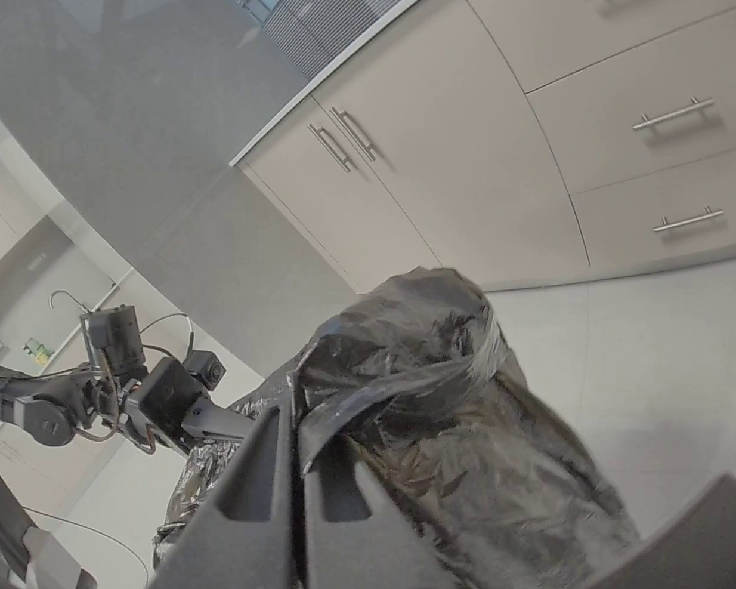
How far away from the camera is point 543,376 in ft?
2.354

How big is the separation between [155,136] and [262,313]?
2.069 ft

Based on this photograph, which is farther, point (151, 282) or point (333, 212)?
point (333, 212)

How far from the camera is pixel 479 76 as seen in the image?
0.441 meters

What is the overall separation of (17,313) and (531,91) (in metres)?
2.918

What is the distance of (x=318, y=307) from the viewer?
3.547 ft

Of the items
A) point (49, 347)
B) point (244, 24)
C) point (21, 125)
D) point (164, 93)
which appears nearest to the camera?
point (21, 125)

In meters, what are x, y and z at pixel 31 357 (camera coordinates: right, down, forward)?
(-2.206, 0.559, 1.302)

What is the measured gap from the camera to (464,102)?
19.35 inches

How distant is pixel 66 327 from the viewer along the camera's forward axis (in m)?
1.574

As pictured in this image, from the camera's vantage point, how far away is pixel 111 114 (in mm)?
558

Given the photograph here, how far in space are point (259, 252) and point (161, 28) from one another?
0.867 metres

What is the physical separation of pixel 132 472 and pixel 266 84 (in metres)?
2.188

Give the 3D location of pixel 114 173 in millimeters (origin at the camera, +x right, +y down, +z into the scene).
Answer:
(-659, -304, 586)

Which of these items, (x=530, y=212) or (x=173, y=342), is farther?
(x=173, y=342)

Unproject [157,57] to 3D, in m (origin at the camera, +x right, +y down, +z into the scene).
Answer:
(-0.635, -0.742, 0.635)

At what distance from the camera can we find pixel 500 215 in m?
0.669

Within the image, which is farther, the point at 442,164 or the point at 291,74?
the point at 291,74

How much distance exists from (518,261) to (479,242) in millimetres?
111

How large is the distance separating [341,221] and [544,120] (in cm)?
59.7

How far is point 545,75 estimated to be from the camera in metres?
0.399

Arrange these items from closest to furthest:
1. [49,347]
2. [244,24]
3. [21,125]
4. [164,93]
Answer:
[21,125]
[164,93]
[244,24]
[49,347]

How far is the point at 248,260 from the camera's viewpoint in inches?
35.01
